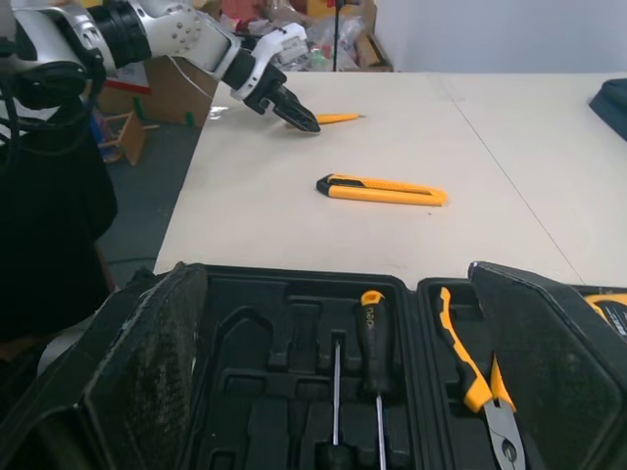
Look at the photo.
The surface at (x=264, y=68) has a depth from the camera of 46 centimeters.
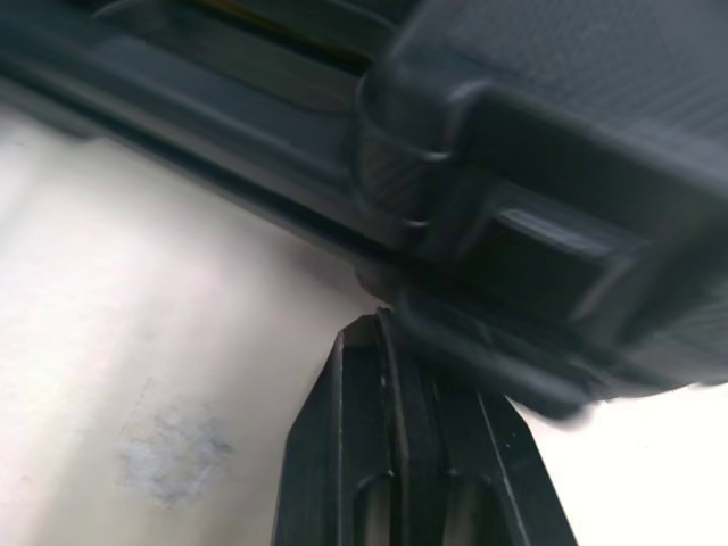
The surface at (x=97, y=395) has a depth from the camera of 10 centimeters.
